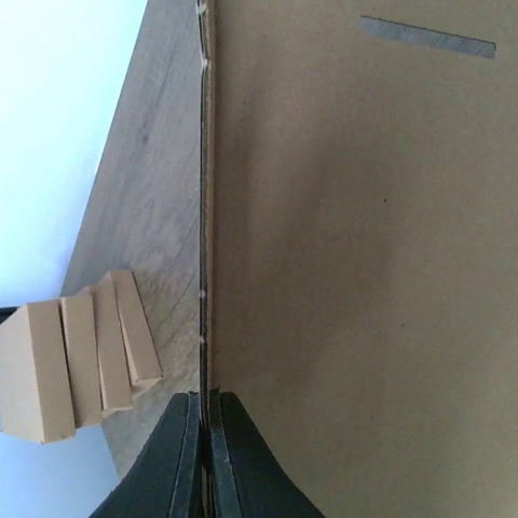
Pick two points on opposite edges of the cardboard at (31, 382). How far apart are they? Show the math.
Real span ~ 12.8 cm
Edges: (22, 306), (39, 441)
Span in pixels = sqrt((39 - 22)**2 + (441 - 306)**2) = 136 px
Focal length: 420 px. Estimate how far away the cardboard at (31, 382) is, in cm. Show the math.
Depth = focal length * real span / span in pixels = 420 * 12.8 / 136 = 39.5 cm
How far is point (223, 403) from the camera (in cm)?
8.4
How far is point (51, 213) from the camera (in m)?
0.643
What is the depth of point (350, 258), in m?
0.171
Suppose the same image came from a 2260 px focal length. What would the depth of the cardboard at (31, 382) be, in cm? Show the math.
Depth = focal length * real span / span in pixels = 2260 * 12.8 / 136 = 212.7 cm
